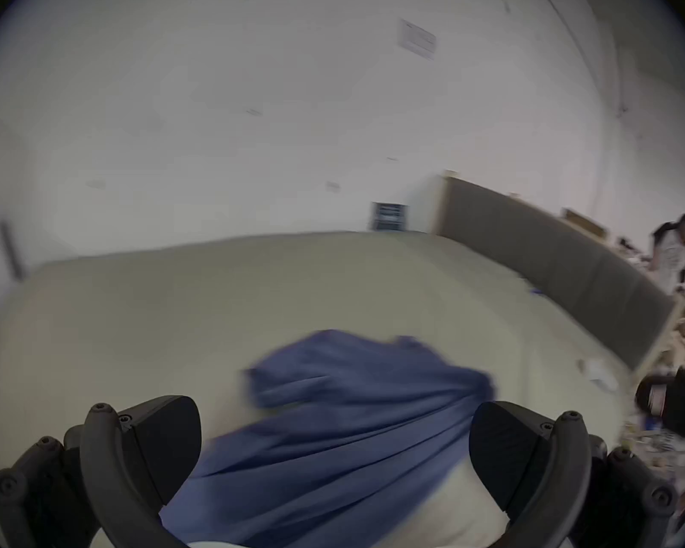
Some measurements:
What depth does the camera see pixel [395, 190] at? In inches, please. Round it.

44

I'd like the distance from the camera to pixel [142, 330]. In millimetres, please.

377

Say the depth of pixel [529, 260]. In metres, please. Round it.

0.75

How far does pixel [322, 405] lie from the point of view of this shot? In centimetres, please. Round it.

31

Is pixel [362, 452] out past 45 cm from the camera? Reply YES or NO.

NO

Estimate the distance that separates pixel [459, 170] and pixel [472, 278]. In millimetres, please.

781

